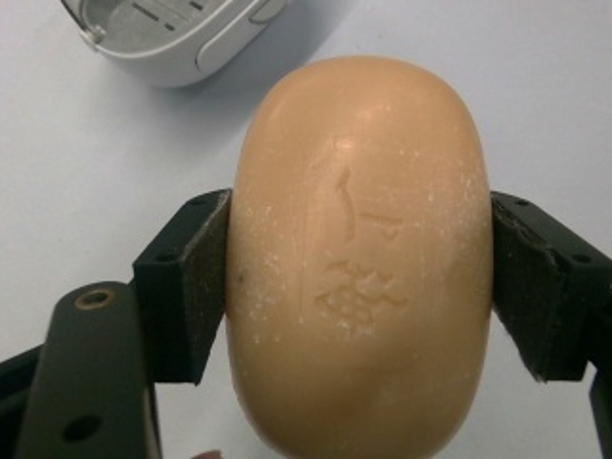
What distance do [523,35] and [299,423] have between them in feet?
0.746

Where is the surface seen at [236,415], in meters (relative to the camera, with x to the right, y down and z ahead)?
(-0.032, 0.086, 0.191)

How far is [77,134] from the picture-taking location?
0.751ft

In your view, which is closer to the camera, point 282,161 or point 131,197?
point 282,161

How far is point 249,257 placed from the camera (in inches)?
3.49

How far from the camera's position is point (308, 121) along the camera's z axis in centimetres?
9.0

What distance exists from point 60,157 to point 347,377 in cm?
21.3

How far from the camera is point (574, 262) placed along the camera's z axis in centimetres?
7.0

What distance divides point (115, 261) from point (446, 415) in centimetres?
18.0

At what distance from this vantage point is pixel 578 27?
0.699 ft

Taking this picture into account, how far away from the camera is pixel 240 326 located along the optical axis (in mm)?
89

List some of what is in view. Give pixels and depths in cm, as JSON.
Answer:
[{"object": "dish", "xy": [176, 33], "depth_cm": 17.8}]

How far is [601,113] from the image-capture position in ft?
0.654

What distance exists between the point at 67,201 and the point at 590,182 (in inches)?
10.37

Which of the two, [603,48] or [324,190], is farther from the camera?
[603,48]

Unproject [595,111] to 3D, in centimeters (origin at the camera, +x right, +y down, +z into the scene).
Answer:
(14.6, -5.9, 20.0)

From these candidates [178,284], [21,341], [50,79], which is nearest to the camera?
[178,284]

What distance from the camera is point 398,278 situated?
80 mm
